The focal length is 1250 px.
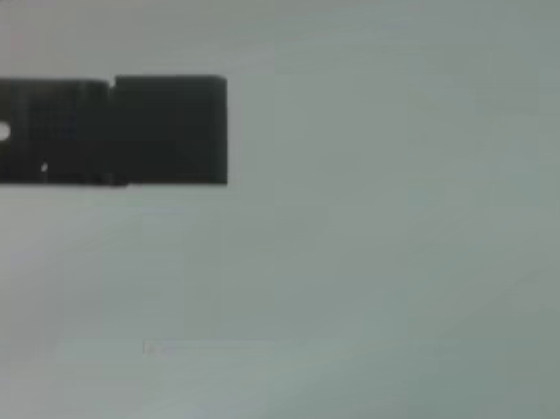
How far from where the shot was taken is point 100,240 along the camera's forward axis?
0.45m

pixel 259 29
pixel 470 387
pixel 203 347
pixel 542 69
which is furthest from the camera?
pixel 259 29

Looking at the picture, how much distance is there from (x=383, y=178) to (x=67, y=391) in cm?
13.1

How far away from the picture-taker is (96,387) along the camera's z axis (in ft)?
1.24

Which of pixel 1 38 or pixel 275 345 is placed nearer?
pixel 275 345

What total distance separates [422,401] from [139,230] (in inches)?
6.12

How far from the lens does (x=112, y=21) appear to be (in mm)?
631

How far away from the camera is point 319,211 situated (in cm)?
42.9

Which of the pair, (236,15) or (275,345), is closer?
(275,345)

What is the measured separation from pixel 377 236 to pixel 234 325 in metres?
0.06

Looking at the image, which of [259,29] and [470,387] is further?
[259,29]

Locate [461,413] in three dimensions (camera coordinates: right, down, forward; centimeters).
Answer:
(4.7, 5.4, 32.3)

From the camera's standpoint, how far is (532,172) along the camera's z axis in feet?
1.35

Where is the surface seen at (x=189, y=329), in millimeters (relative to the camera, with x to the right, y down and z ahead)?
(-28, 37, 390)

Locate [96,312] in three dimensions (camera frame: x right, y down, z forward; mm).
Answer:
(-59, 34, 414)

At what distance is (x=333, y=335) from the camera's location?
0.37m

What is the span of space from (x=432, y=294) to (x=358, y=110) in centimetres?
13.1

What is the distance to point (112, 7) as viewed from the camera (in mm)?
648

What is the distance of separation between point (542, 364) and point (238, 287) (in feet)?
0.37

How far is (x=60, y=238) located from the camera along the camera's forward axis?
461 millimetres

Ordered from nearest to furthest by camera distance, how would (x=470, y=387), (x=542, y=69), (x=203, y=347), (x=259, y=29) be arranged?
(x=470, y=387)
(x=203, y=347)
(x=542, y=69)
(x=259, y=29)

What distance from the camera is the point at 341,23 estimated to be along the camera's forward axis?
56.0 cm

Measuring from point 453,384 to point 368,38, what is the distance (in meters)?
0.24
